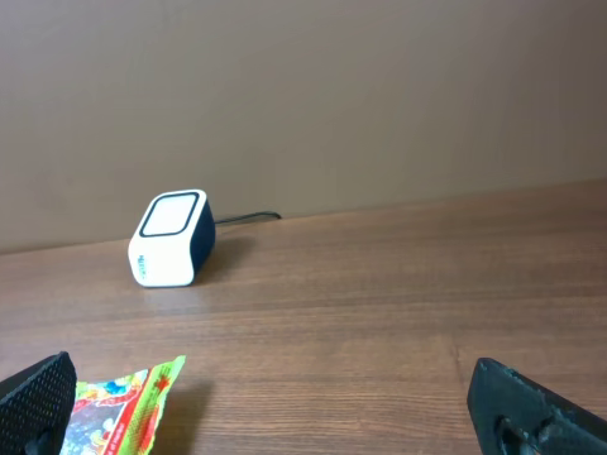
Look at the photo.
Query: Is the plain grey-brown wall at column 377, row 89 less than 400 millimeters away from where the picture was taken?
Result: No.
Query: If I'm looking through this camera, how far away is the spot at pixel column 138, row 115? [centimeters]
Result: Around 58.6 centimeters.
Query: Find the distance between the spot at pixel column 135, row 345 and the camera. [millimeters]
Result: Around 419 millimeters.
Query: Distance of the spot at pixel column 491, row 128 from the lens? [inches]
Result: Around 22.1 inches.
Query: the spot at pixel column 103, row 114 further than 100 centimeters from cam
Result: No.
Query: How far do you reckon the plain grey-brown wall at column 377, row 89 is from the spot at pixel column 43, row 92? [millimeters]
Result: Around 485 millimeters.
